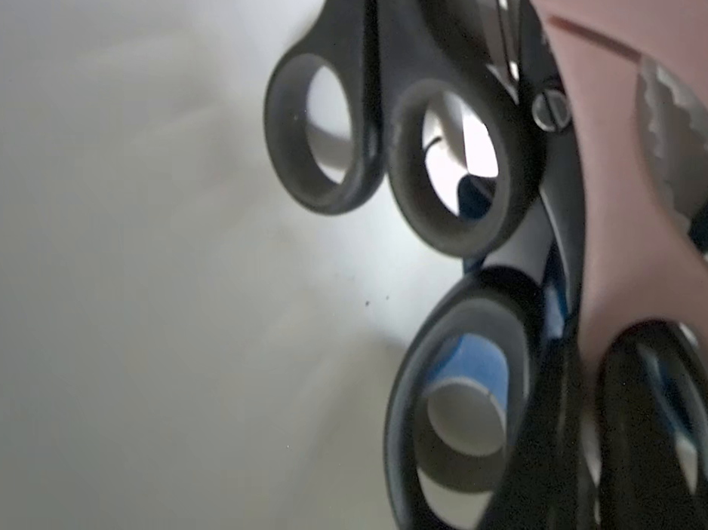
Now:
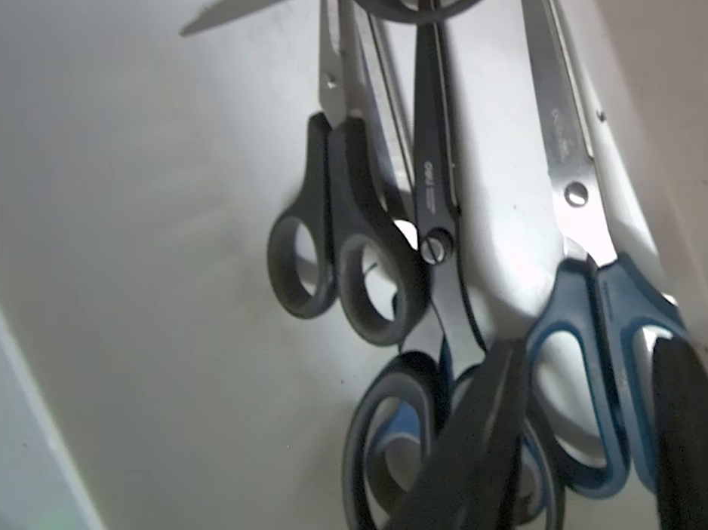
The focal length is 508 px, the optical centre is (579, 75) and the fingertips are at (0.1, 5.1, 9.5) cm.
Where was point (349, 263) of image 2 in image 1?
[407, 129]
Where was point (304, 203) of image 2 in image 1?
[329, 31]
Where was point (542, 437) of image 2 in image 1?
[707, 408]
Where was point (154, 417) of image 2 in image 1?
[73, 355]
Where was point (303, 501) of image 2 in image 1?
[320, 467]
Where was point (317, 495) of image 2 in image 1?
[336, 457]
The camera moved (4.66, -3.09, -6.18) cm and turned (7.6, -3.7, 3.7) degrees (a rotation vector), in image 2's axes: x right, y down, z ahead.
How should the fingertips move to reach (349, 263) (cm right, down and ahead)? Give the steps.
Same point in image 1: (407, 129)
Lens distortion: small
With the camera's turn undone = (407, 129) rotated by (-7.6, 3.7, -3.7) degrees = (445, 207)
Shift in x = 445 - 349 = 96 px
Pixels from centre = 445 - 579 = -134 px
Depth = (focal length · move right - pixels from centre · move ahead) / shift = (508 · 4.66 - (-134) · (-6.18)) / 96 = (2367.28 - 828.12) / 96 = 1539.16 / 96 = 16.0 cm
Right of the camera ≈ -7.2 cm
Down from the camera ≈ 5.5 cm
From the fingertips = (right, down, depth) - fingertips = (-7.2, 5.5, 16.0) - (0.1, 5.1, 9.5) = (-7.3, 0.4, 6.5) cm
Between the fingers? no
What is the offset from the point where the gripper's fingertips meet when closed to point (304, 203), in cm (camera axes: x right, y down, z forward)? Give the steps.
Same point in image 1: (329, 31)
Lens distortion: small, but non-square pixels can throw off triangulation
Estimated depth ≈ 16.7 cm
Right of the camera ≈ -9.1 cm
Down from the camera ≈ 3.9 cm
From the fingertips = (right, down, depth) - fingertips = (-9.1, 3.9, 16.7) - (0.1, 5.1, 9.5) = (-9.2, -1.2, 7.2) cm
Between the fingers? no
